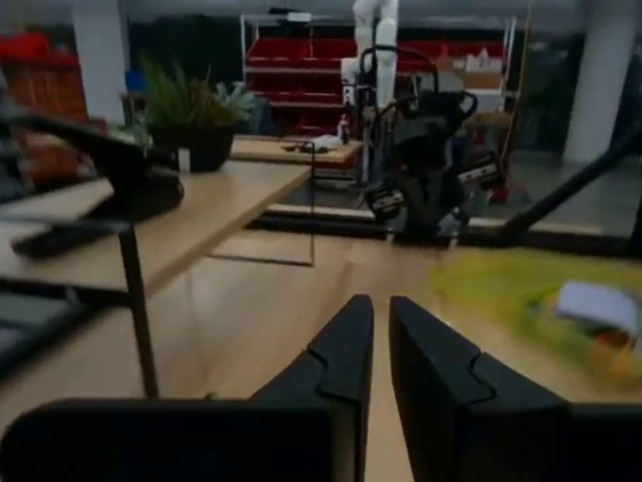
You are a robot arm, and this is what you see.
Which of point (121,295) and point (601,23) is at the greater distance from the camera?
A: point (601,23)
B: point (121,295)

A

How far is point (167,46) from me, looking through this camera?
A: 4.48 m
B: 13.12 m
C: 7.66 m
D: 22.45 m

A

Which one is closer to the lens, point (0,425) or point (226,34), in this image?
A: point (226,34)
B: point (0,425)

B

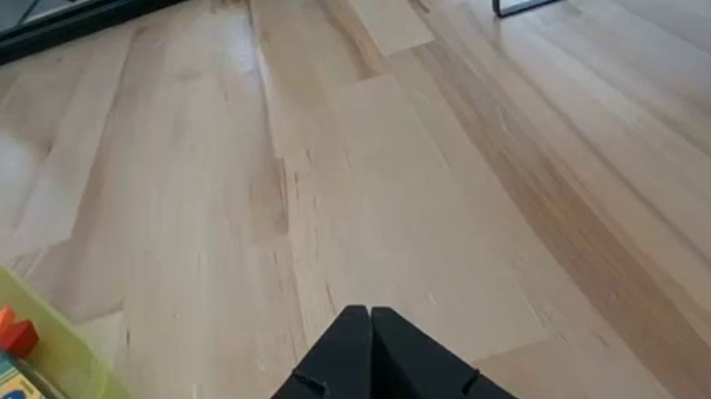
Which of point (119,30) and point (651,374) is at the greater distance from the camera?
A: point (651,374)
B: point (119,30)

B

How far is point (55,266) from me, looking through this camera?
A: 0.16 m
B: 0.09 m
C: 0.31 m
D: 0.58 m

C

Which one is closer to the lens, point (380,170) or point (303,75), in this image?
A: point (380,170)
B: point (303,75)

A

